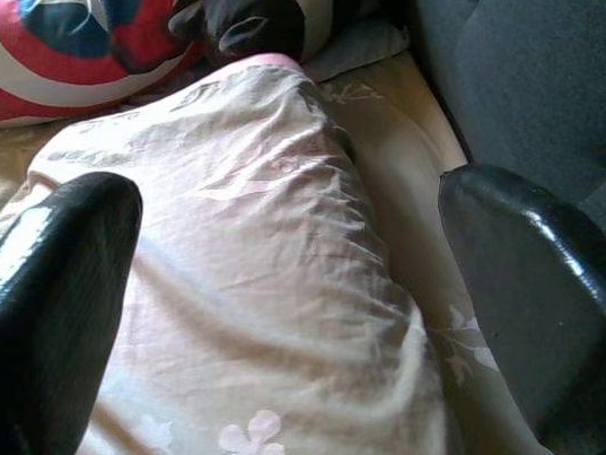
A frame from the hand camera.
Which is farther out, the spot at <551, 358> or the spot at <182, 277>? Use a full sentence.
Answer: Ranking the spot at <551, 358> and the spot at <182, 277> by depth, the farther comes out as the spot at <182, 277>.
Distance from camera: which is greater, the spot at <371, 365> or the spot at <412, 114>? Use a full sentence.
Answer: Comparing how far the spot at <371, 365> and the spot at <412, 114> are from the camera, the farther is the spot at <412, 114>.
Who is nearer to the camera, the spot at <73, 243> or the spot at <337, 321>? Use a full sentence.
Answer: For the spot at <73, 243> versus the spot at <337, 321>, closer to the camera is the spot at <73, 243>.
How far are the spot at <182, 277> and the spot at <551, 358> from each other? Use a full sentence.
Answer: The spot at <551, 358> lies at a distance from the spot at <182, 277> of about 12.0 in.
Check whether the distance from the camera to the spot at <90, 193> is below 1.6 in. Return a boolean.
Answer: false
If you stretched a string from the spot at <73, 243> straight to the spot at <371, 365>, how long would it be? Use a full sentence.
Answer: The distance separating the spot at <73, 243> and the spot at <371, 365> is roughly 9.0 in.
